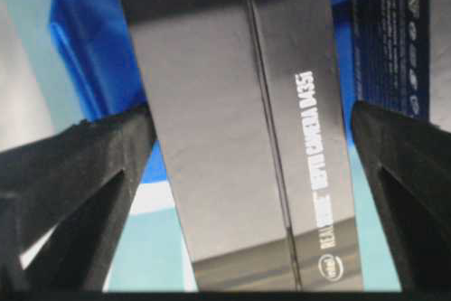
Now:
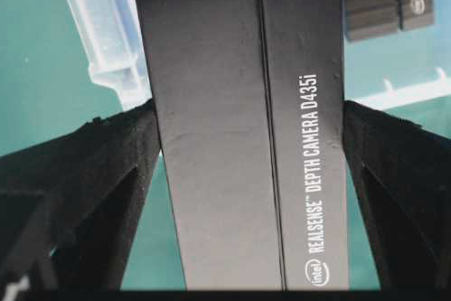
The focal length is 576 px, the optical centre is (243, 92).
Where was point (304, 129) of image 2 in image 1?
moved
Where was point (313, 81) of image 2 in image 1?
moved
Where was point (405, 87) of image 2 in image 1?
out of view
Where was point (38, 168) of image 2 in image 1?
on the gripper
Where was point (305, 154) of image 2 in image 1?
moved
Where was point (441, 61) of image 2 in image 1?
out of view
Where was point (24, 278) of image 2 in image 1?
on the gripper
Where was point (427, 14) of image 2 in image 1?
out of view
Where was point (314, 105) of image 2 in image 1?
moved
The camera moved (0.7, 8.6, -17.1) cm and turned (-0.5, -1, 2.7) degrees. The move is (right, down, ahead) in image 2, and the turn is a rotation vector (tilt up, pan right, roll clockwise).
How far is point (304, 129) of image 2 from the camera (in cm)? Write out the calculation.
Same point in image 1: it moved, so can't triangulate
Depth by eye ≈ 15.7 cm
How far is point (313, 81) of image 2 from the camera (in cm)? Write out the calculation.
Same point in image 1: it moved, so can't triangulate
Depth by eye ≈ 15.1 cm
